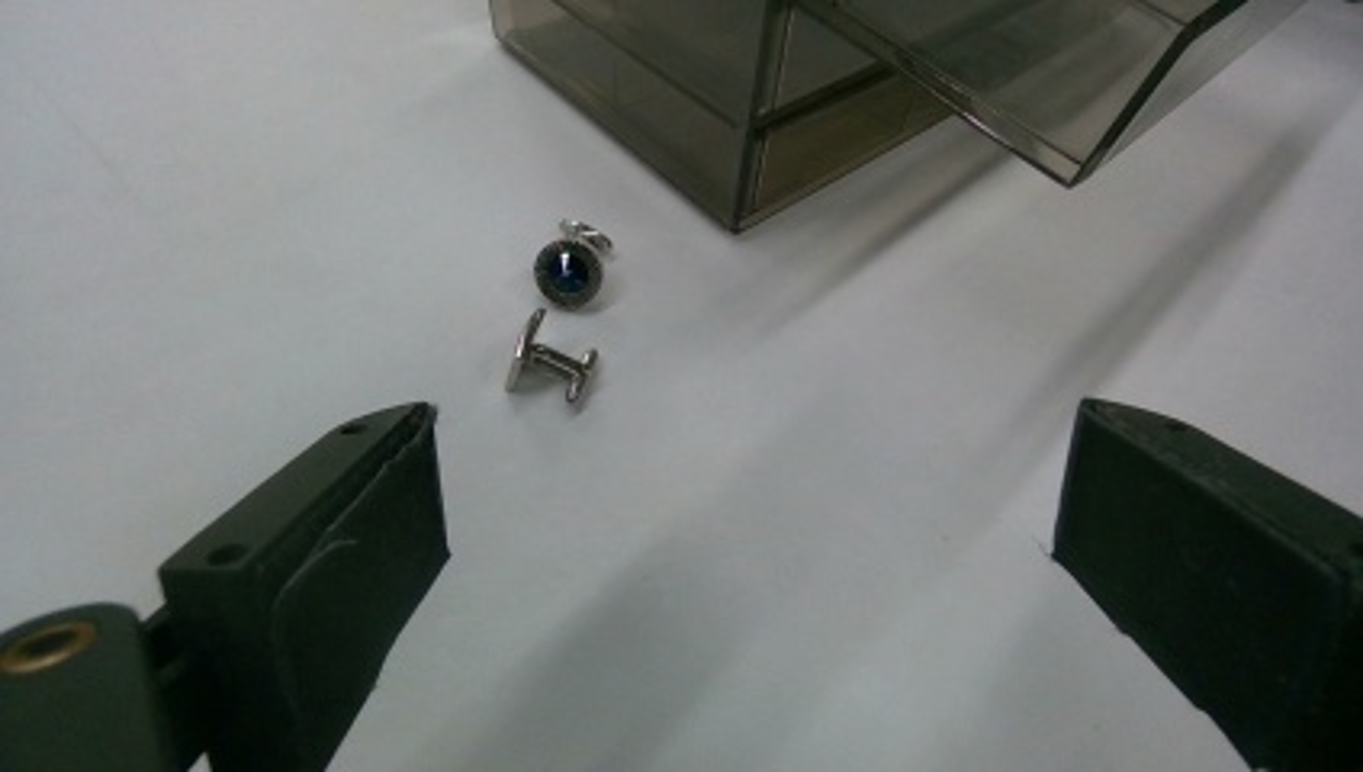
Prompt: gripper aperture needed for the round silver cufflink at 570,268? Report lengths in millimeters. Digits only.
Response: 16

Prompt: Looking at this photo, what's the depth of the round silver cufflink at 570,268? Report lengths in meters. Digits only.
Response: 0.183

